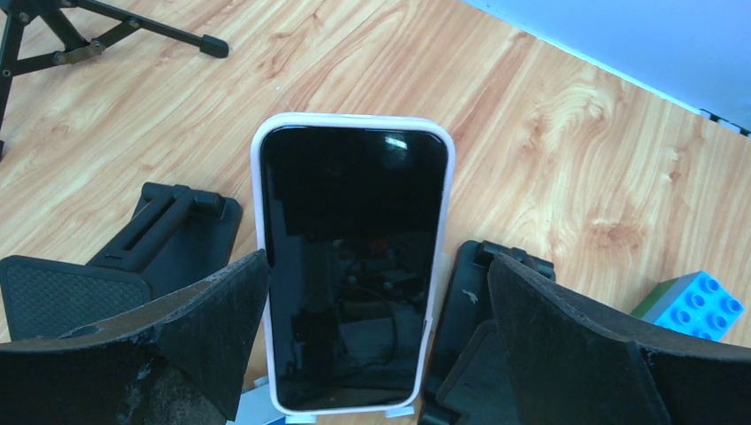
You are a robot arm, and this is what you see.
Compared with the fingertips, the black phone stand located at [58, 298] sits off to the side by 14.5 cm to the left.
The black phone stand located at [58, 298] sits 17.1 cm from the camera.
